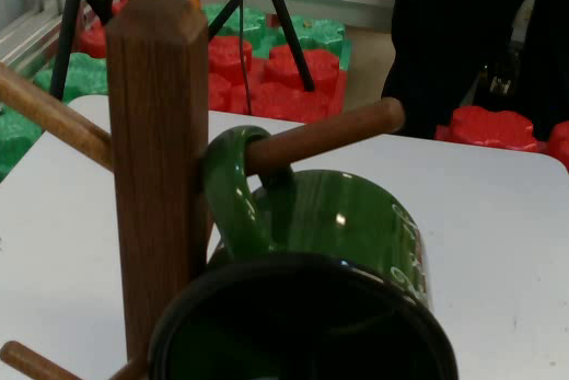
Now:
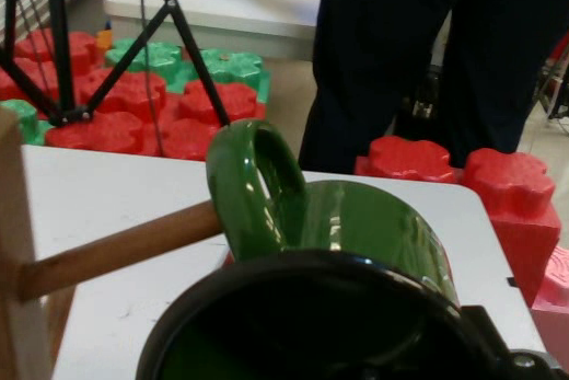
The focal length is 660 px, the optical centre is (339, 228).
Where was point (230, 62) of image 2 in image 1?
[313, 29]
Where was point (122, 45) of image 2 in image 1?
[210, 10]
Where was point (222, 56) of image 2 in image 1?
[306, 23]
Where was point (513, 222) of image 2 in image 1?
out of view
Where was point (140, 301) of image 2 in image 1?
hidden
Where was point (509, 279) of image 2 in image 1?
out of view
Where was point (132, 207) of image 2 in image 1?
hidden
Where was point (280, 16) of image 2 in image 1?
out of view
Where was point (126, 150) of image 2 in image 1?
[215, 110]
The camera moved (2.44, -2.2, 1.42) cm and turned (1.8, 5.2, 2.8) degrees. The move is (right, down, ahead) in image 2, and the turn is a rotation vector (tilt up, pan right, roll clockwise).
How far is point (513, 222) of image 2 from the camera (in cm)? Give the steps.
Same point in image 1: out of view, so can't triangulate
Depth ≈ 95.2 cm
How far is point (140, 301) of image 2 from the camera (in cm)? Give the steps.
Same point in image 1: hidden, so can't triangulate
Depth ≈ 58.2 cm
